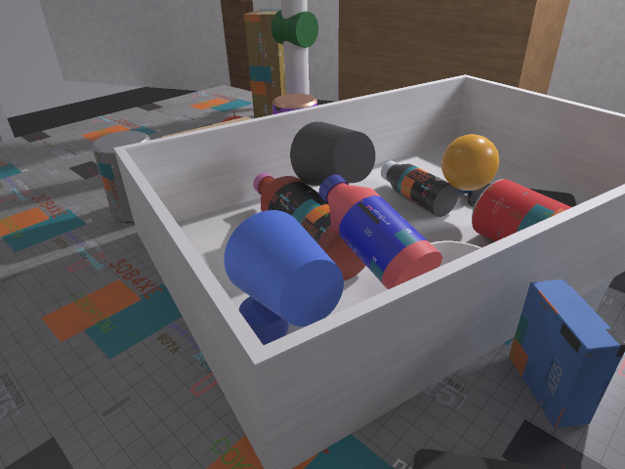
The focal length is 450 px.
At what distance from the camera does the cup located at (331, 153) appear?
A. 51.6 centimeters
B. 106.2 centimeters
A
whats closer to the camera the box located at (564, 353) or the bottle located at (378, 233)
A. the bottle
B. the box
B
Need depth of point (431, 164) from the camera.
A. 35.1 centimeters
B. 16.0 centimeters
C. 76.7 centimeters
C
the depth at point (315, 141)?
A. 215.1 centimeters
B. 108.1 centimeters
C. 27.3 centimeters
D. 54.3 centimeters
D
